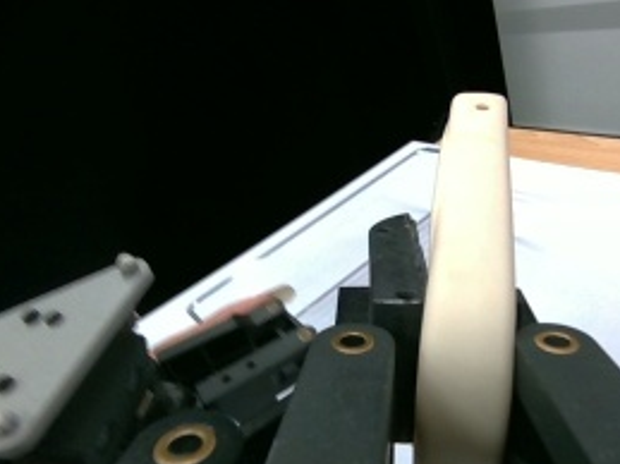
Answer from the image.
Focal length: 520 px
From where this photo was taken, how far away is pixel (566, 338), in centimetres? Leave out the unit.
7.1
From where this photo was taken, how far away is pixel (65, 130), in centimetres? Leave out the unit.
123.1
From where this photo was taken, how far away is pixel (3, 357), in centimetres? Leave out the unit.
15.8
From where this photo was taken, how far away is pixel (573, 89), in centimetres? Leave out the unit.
156.4
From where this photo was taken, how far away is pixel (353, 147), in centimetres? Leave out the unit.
159.3
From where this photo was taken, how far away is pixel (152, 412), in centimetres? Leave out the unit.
18.9
